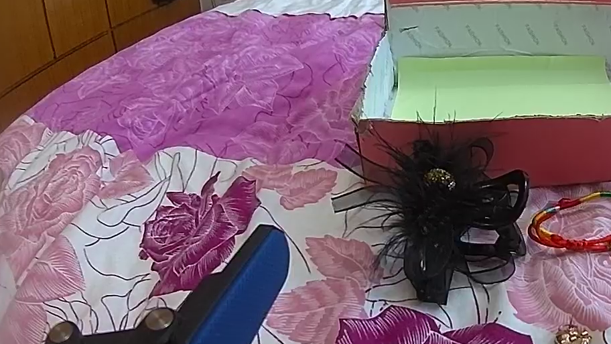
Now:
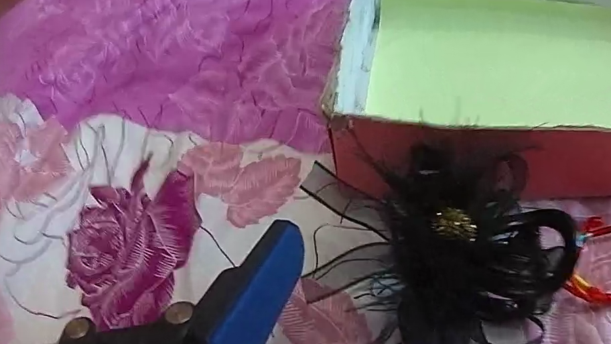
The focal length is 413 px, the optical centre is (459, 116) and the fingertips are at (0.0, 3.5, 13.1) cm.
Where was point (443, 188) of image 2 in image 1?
[433, 163]
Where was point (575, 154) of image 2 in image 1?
[533, 141]
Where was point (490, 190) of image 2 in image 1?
[467, 165]
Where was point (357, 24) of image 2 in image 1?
[378, 78]
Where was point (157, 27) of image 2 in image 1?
[218, 92]
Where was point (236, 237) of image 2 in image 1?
[286, 215]
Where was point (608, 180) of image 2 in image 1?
[570, 167]
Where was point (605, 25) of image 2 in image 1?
[584, 71]
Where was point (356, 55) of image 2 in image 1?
[379, 101]
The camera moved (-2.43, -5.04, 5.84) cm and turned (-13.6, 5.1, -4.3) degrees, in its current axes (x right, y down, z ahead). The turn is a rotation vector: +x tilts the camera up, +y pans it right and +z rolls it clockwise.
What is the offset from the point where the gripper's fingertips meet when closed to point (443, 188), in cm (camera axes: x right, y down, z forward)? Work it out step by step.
Same point in image 1: (433, 163)
Lens distortion: small
With the camera's turn undone = (433, 163) rotated by (13.6, -5.1, 4.3) degrees = (396, 61)
Shift in y = 61 - 188 = -127 px
Pixels from centre = 61 - 116 = -55 px
Depth = (focal length · move down - pixels from centre · move ahead) / shift = (413 · (-5.04) - (-55) · 5.84) / (-127) = (-2081.52 - (-321.2)) / (-127) = -1760.32 / (-127) = 13.9 cm
Right of the camera = (x - centre x) · depth / focal length = (443 - 459) · 13.9 / 413 = -0.5 cm
Down from the camera = (y - centre y) · depth / focal length = (188 - 116) · 13.9 / 413 = 2.4 cm
Offset = (right, down, depth) - fingertips = (-0.5, 2.4, 13.9) - (0.0, 3.5, 13.1) = (-0.5, -1.1, 0.8) cm
Between the fingers? maybe
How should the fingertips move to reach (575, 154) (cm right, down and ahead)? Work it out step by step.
Same point in image 1: (533, 141)
Lens distortion: small
With the camera's turn undone = (533, 141) rotated by (13.6, -5.1, 4.3) degrees = (498, 47)
Shift in y = 47 - 154 = -107 px
Pixels from centre = 47 - 116 = -69 px
Depth = (focal length · move down - pixels from centre · move ahead) / shift = (413 · (-5.04) - (-69) · 5.84) / (-107) = (-2081.52 - (-402.96)) / (-107) = -1678.56 / (-107) = 15.7 cm
Right of the camera = (x - centre x) · depth / focal length = (575 - 459) · 15.7 / 413 = 4.4 cm
Down from the camera = (y - centre y) · depth / focal length = (154 - 116) · 15.7 / 413 = 1.4 cm
Offset = (right, down, depth) - fingertips = (4.4, 1.4, 15.7) - (0.0, 3.5, 13.1) = (4.4, -2.1, 2.6) cm
Between the fingers? no
